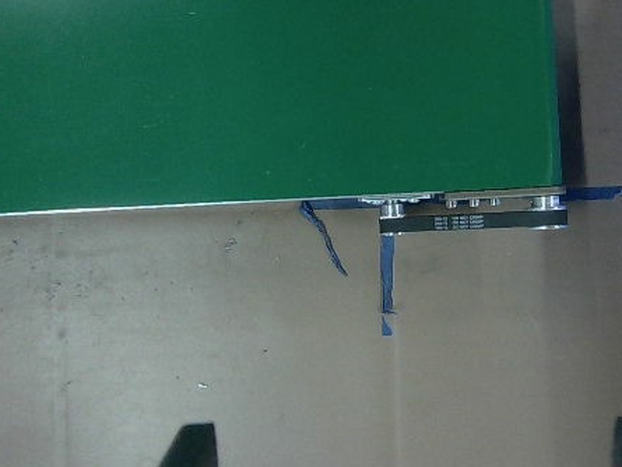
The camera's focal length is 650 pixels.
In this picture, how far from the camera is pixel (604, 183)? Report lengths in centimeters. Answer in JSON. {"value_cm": 48}
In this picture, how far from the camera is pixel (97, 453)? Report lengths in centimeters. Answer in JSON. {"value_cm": 51}
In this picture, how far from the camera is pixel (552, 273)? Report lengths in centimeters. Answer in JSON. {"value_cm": 48}
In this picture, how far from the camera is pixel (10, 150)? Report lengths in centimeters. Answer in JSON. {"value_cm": 43}
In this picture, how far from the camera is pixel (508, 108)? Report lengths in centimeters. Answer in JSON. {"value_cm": 41}
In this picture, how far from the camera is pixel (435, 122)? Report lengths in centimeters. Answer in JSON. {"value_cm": 41}
